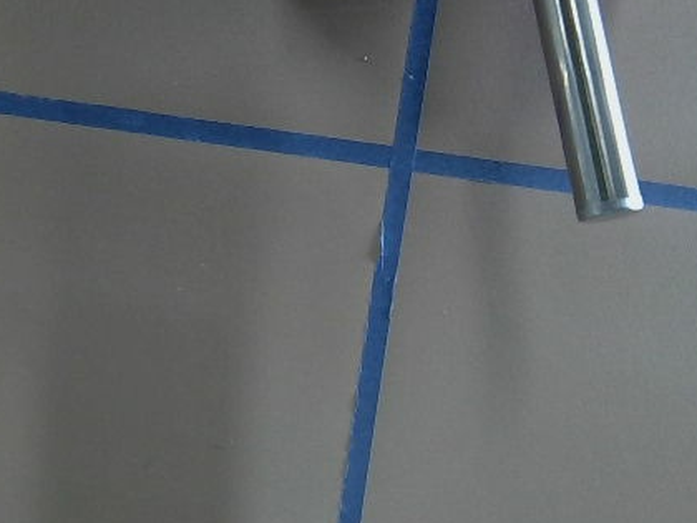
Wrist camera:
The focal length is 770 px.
distance camera to the spot at (80, 251) - 34 cm
depth reading for the spot at (233, 321) - 34 cm
direct distance the spot at (304, 215)–the spot at (244, 500) - 13 cm
range to the spot at (166, 274) - 34 cm
the spot at (653, 138) depth - 35 cm
the spot at (141, 296) ↔ the spot at (80, 251) distance - 3 cm
the spot at (244, 500) depth value - 35 cm
